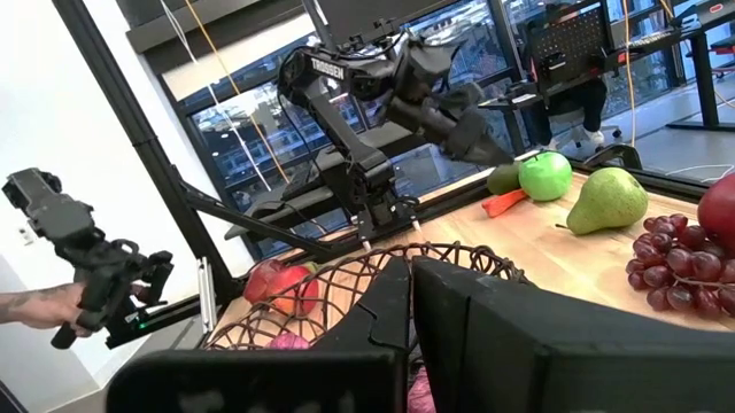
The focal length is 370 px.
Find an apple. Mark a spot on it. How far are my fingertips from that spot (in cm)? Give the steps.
Where the fingertips would meet: pixel (410, 269), depth ≈ 10.9 cm
Apple: pixel (544, 176), depth ≈ 59.5 cm
Ahead = object depth − fingertip depth = 59.5 − 10.9 = 48.6 cm
Right of the fingertips ≈ 26.3 cm
Down from the fingertips ≈ -6.7 cm
Distance = √(ahead² + right² + down²) = √(48.6² + 26.3² + (-6.7)²) = 55.7 cm
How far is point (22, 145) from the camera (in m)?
2.50
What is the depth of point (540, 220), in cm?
56.1
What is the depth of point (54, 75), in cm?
262.7
